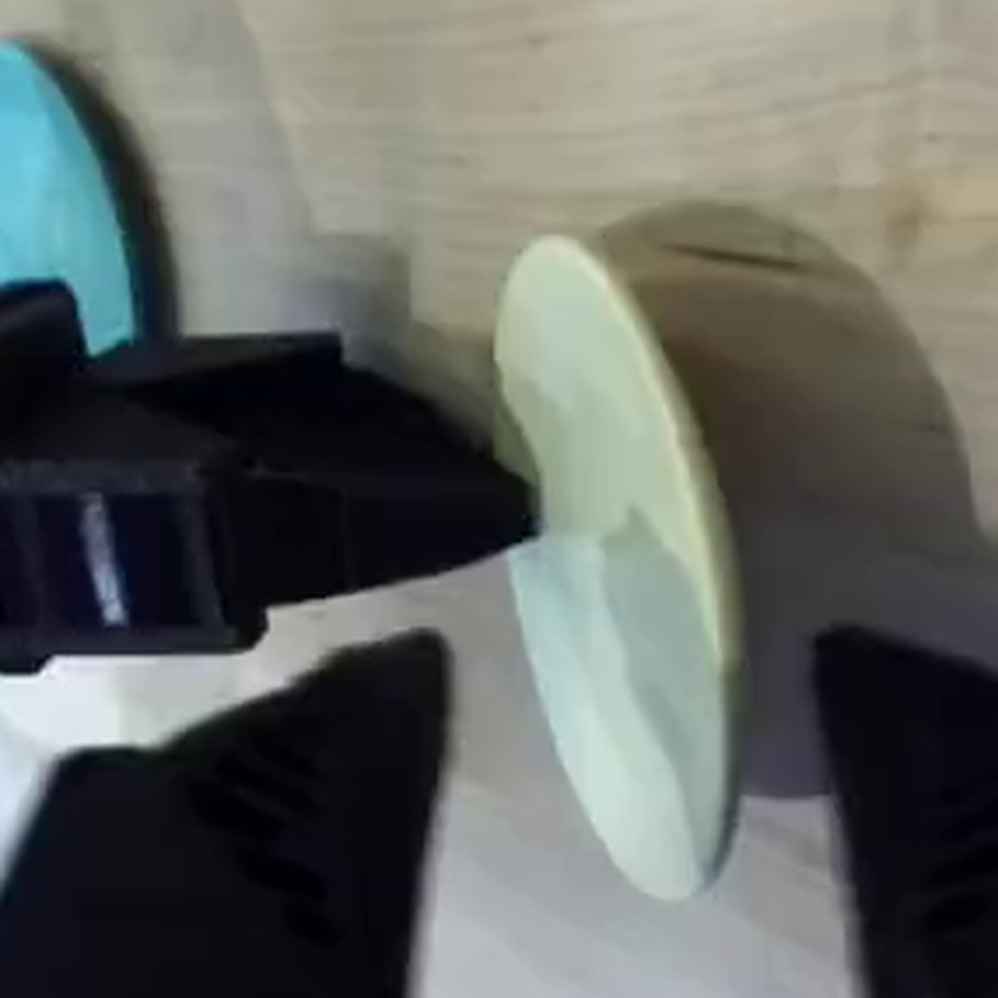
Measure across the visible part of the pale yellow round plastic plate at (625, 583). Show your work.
Physical size: about 10.8 cm
Opposite edges: (586, 249), (658, 893)
Size in the image = sqrt((658 - 586)^2 + (893 - 249)^2) = 648 px
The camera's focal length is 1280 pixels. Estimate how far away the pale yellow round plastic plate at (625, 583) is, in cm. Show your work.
Depth = focal length * physical size / size in the image = 1280 * 10.8 / 648 = 21.3 cm
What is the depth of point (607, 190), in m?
0.232
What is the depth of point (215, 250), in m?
0.323
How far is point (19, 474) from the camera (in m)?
0.219
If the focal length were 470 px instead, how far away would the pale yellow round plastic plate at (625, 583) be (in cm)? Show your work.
Depth = focal length * physical size / size in the image = 470 * 10.8 / 648 = 7.8 cm
